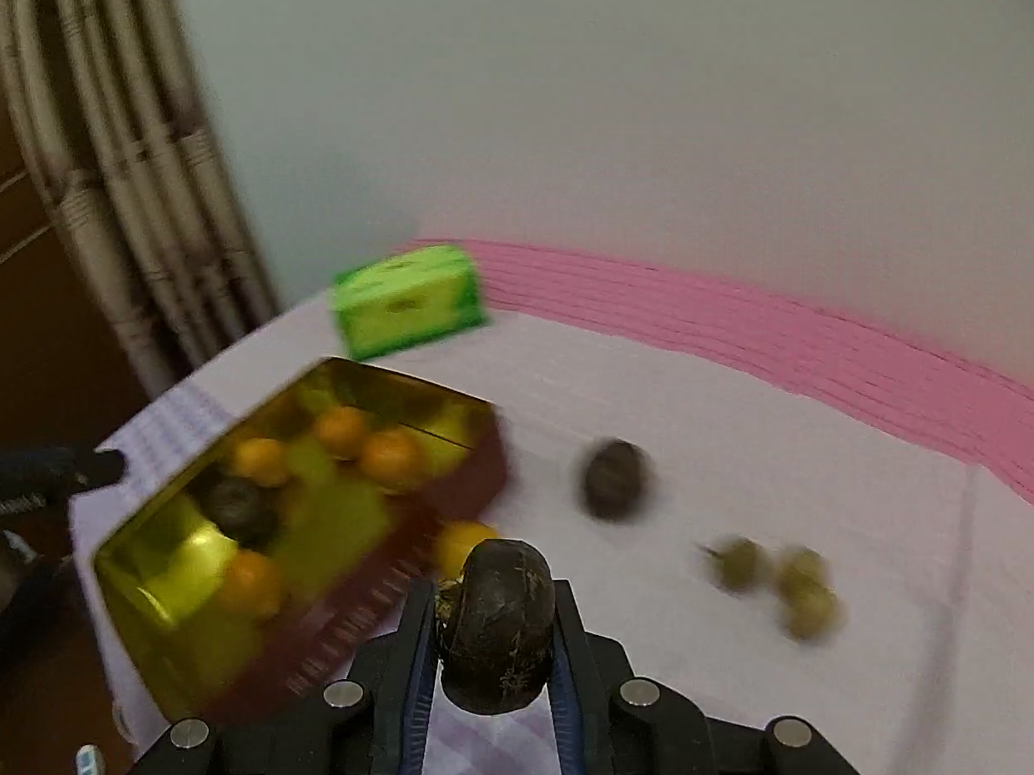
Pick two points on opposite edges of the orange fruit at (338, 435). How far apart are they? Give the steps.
Physical span: about 3.5 cm
Edge pixels: (332, 456), (348, 406)
Apparent span = sqrt((348 - 332)^2 + (456 - 406)^2) = 52 px
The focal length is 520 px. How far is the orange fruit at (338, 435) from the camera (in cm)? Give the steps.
Distance from the camera = focal length * physical span / apparent span = 520 * 3.5 / 52 = 35.0 cm
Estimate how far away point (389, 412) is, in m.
0.363
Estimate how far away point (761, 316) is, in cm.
38.9
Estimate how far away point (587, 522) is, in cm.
27.0
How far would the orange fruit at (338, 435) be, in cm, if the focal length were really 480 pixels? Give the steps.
Distance from the camera = focal length * physical span / apparent span = 480 * 3.5 / 52 = 32.3 cm
